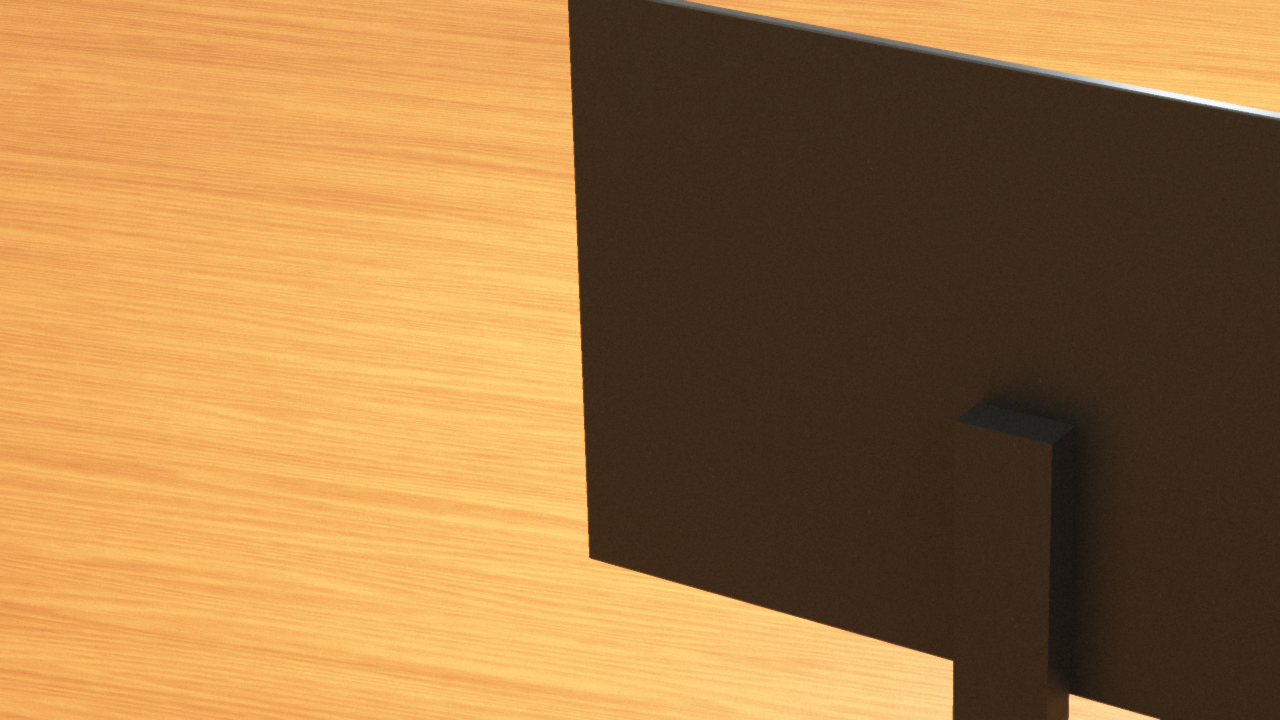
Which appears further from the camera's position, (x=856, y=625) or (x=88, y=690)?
(x=88, y=690)

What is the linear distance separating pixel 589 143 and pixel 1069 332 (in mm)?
290

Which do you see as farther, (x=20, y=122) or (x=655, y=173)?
(x=20, y=122)

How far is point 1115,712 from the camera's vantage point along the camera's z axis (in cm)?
219.0

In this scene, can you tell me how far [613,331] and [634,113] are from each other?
5.15 inches

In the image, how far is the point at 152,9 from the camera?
335.7 centimetres

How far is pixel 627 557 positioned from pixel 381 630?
26.0 cm

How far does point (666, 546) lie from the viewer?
6.824ft

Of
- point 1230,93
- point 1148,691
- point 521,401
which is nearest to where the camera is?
point 1148,691

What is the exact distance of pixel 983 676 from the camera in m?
1.956

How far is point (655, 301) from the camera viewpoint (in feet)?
6.627

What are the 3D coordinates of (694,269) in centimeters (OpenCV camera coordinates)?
(2.9, -4.8, 199.7)

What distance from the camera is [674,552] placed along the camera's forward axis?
6.819 feet

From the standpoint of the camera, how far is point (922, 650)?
6.583 ft

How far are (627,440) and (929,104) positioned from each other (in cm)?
29.8

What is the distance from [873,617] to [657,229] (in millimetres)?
237

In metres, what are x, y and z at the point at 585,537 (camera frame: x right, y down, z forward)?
(-0.035, 0.113, 2.408)

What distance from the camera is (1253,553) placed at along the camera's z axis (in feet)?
6.125

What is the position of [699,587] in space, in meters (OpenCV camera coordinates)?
(0.033, 0.125, 2.078)

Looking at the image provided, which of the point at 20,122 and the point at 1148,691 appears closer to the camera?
the point at 1148,691

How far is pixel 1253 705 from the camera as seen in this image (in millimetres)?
1901

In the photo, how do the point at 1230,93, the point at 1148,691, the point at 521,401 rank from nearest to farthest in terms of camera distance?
the point at 1148,691, the point at 521,401, the point at 1230,93

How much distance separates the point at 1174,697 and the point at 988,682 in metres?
0.097
